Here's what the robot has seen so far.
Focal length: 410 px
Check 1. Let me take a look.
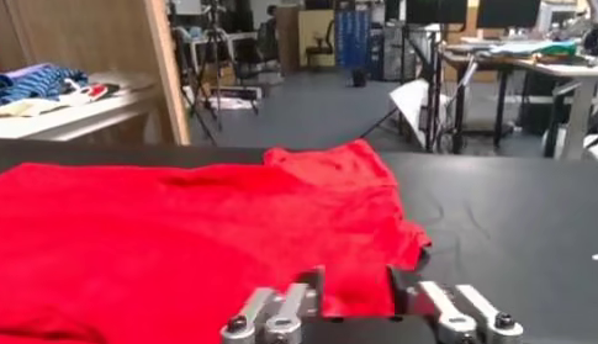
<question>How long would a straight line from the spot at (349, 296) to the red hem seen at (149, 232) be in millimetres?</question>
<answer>190</answer>
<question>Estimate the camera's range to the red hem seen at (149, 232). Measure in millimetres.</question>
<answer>364</answer>
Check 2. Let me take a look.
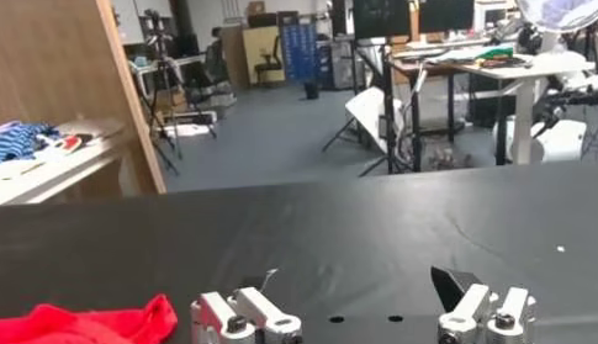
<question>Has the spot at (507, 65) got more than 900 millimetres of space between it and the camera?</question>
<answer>yes</answer>
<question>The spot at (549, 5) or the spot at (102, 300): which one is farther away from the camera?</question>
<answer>spot at (549, 5)</answer>
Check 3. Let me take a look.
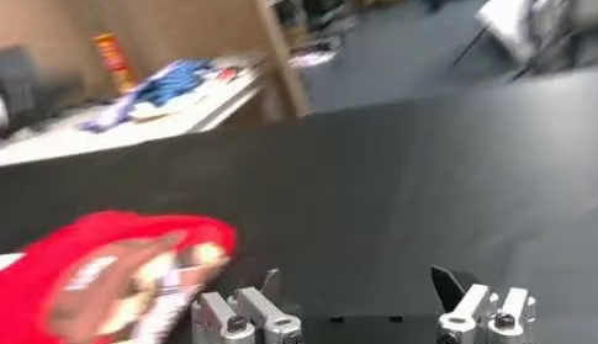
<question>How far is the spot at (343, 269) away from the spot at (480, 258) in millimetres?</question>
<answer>116</answer>
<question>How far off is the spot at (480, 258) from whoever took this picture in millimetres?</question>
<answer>322</answer>
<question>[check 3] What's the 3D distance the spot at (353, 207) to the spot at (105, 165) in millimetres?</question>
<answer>547</answer>
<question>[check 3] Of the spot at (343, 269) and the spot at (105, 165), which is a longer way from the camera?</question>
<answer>spot at (105, 165)</answer>
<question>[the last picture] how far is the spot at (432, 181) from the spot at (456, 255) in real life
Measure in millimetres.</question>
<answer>137</answer>
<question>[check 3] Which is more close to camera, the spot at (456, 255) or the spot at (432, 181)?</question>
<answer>spot at (456, 255)</answer>
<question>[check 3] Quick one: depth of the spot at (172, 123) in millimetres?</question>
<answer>1037</answer>
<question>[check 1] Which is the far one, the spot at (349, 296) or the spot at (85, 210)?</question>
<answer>spot at (85, 210)</answer>
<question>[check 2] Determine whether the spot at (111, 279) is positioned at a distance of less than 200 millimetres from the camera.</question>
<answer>no</answer>
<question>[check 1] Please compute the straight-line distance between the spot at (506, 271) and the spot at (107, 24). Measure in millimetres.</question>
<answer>1539</answer>
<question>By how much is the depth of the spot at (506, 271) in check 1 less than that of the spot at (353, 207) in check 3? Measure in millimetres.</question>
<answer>155</answer>
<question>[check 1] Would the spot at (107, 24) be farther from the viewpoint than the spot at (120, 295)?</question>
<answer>yes</answer>
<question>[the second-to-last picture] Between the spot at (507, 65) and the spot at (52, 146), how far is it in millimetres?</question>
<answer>1494</answer>
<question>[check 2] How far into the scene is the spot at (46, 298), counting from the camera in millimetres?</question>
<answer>449</answer>
